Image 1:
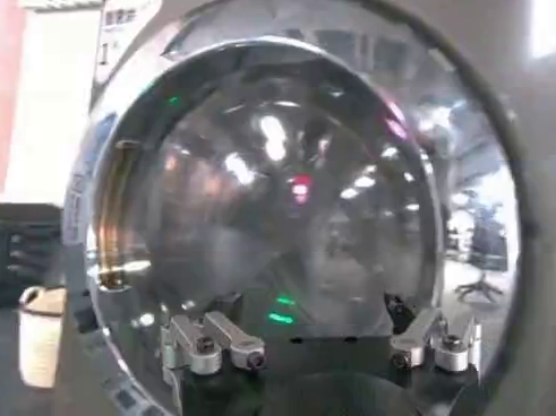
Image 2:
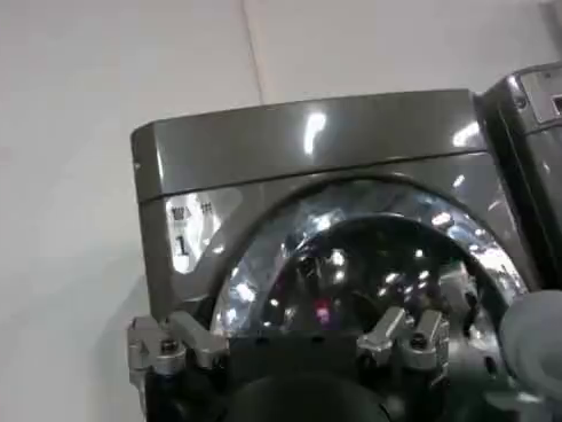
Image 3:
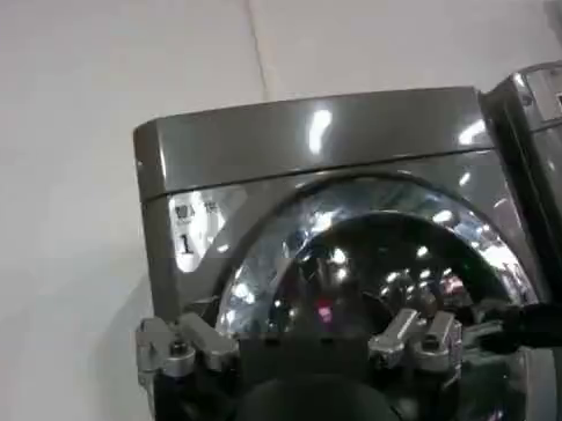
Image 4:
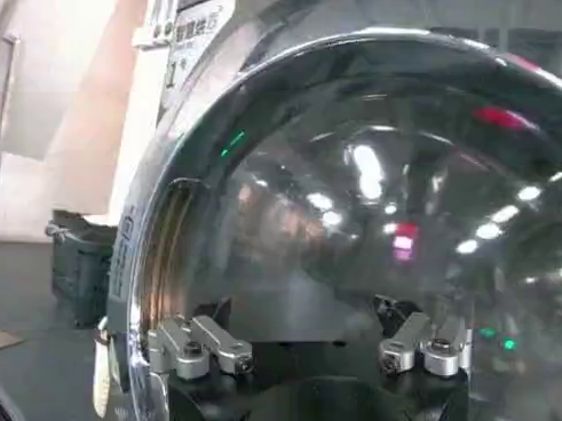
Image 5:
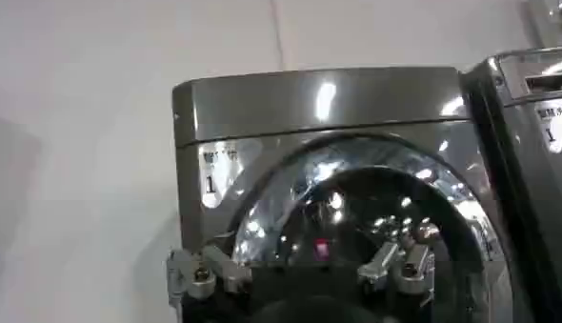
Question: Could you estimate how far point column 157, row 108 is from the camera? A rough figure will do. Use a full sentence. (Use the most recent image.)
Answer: Seen from the camera, point column 157, row 108 lies at a depth of 1323 millimetres.

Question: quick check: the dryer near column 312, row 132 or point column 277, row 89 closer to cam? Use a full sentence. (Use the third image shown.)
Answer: Looking at the dryer near column 312, row 132 and point column 277, row 89, what sits nearer the lens is the dryer near column 312, row 132.

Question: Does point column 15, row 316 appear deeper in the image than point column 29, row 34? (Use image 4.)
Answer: yes

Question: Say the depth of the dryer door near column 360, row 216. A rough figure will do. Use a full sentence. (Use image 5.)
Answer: The distance from the camera to the dryer door near column 360, row 216 is 616 millimetres.

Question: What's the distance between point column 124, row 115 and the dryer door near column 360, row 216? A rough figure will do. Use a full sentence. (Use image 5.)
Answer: The Euclidean distance from point column 124, row 115 to the dryer door near column 360, row 216 measures 1088 millimetres.

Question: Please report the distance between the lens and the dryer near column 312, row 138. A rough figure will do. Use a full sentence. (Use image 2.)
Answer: The camera is separated from the dryer near column 312, row 138 by 659 millimetres.

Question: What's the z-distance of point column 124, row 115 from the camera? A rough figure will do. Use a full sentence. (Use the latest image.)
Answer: The camera sees point column 124, row 115 at a depth of 1292 millimetres.

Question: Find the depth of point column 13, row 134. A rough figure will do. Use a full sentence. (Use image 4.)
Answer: Along the camera's viewing axis, point column 13, row 134 is 1422 millimetres out.

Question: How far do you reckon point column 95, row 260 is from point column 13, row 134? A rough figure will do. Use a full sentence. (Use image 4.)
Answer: The segment joining point column 95, row 260 and point column 13, row 134 has a length of 558 millimetres.

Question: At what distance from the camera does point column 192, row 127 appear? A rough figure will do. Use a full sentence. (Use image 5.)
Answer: The distance between the lens and point column 192, row 127 is 613 millimetres.

